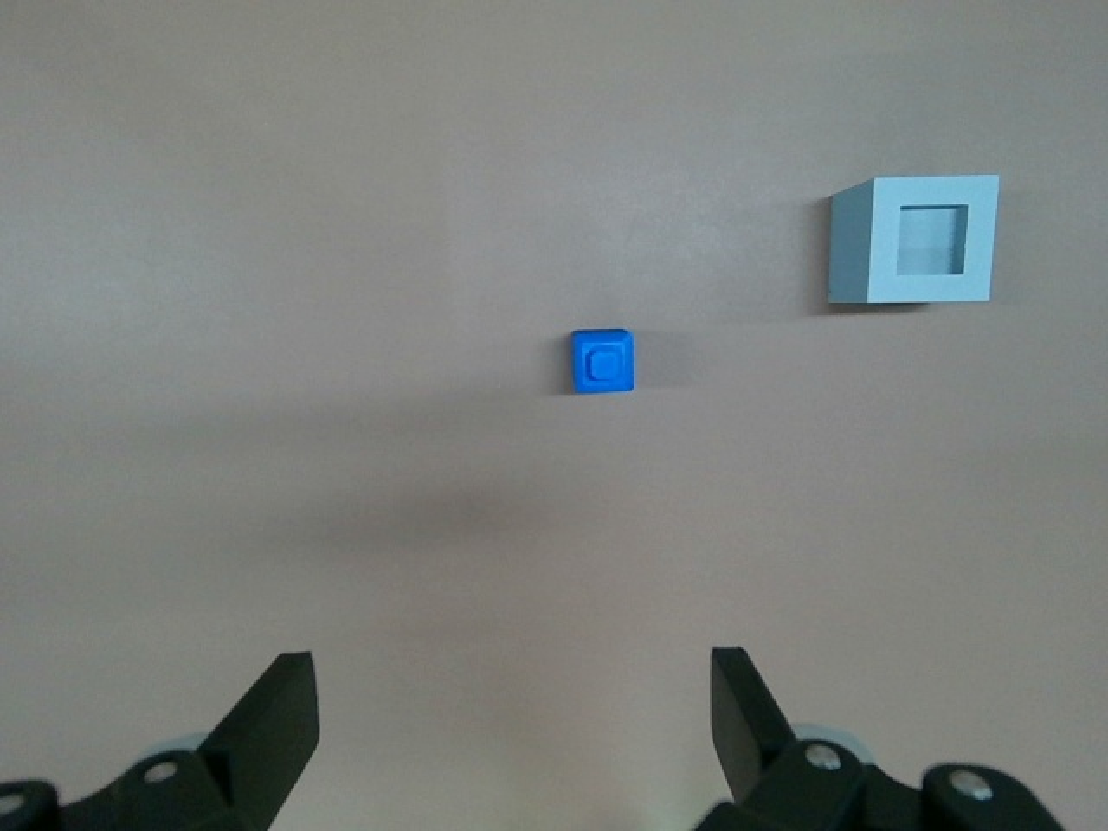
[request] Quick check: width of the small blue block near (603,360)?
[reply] ~4.6 cm.
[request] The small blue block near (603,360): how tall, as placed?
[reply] ~6.6 cm.
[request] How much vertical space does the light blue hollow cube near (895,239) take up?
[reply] ~7.9 cm.
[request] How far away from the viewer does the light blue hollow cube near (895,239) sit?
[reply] ~48.7 cm.
